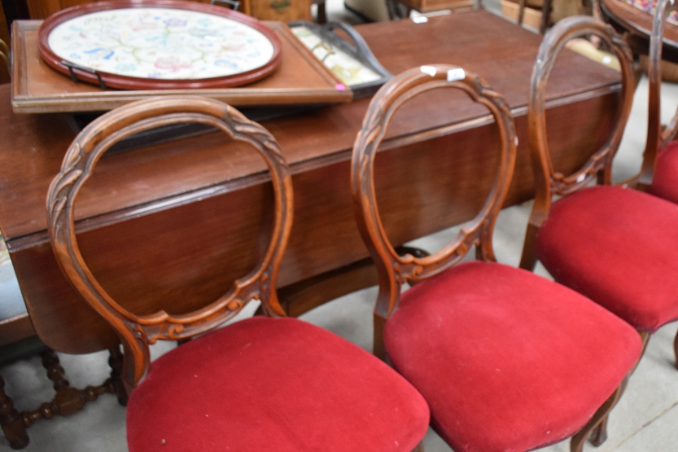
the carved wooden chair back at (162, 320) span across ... 40 cm.
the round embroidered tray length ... 47 cm.
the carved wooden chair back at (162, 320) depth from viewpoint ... 148 cm.
